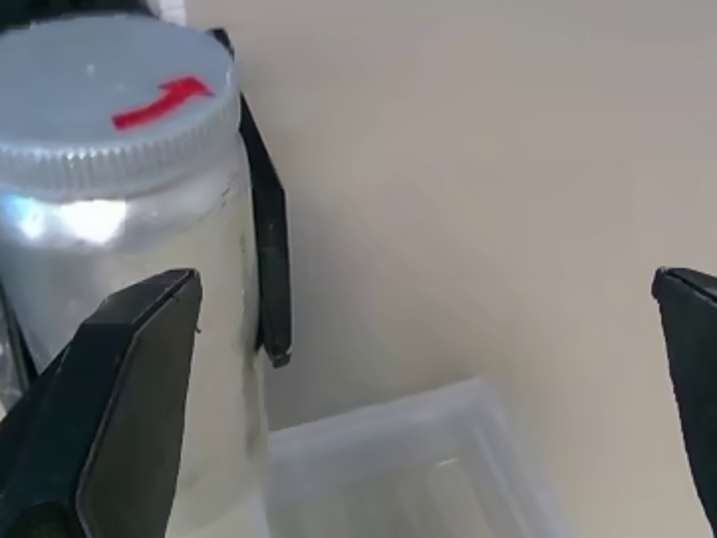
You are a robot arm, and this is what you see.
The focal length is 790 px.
Estimate depth: the box seen at column 408, row 503. I need it in inches.
12 inches
Estimate depth: the point at column 110, row 370. I need it in inches.
4 inches
Estimate depth: the point at column 636, row 233. I need it in inches.
16 inches
Estimate depth: the point at column 545, row 249. I need it in inches.
15 inches
Estimate depth: the point at column 586, row 215. I need it in inches.
16 inches
Estimate depth: the point at column 455, row 330. I need it in inches.
14 inches
